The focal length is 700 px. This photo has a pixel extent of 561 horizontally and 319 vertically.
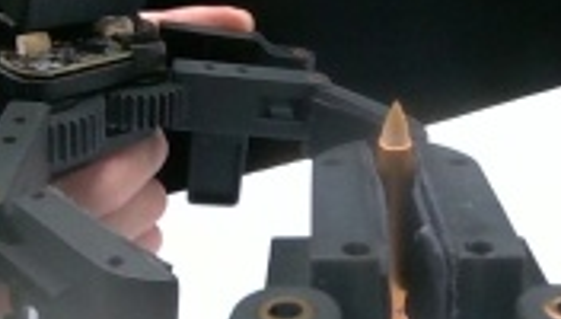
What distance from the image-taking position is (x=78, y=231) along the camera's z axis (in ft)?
0.456

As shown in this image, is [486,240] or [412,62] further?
[412,62]

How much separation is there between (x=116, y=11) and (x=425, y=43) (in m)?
1.125

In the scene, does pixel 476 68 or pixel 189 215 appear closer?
pixel 189 215

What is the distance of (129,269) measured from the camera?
12.8 cm

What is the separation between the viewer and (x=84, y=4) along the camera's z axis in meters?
0.212

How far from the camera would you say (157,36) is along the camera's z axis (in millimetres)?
222

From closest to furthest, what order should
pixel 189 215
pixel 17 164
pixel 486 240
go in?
pixel 486 240, pixel 17 164, pixel 189 215

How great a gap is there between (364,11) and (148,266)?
3.760ft

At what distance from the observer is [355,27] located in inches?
48.54

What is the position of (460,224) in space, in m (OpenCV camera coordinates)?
(0.021, 0.008, 0.081)

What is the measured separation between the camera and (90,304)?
0.439 ft

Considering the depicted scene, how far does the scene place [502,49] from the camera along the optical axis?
133.6 cm

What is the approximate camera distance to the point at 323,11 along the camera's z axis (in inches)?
47.44

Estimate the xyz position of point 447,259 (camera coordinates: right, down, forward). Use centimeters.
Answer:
(1.9, 1.1, 7.7)

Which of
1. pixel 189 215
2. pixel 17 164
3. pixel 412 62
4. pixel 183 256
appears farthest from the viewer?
pixel 412 62

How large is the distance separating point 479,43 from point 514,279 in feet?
4.311

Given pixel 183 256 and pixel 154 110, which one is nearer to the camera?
pixel 154 110

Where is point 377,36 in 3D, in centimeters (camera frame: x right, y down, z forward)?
(17.9, -22.4, 125.2)

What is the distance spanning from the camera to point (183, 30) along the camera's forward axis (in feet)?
0.786

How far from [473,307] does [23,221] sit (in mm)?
99

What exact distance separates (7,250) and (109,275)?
29 millimetres

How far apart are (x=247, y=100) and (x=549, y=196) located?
0.273 metres
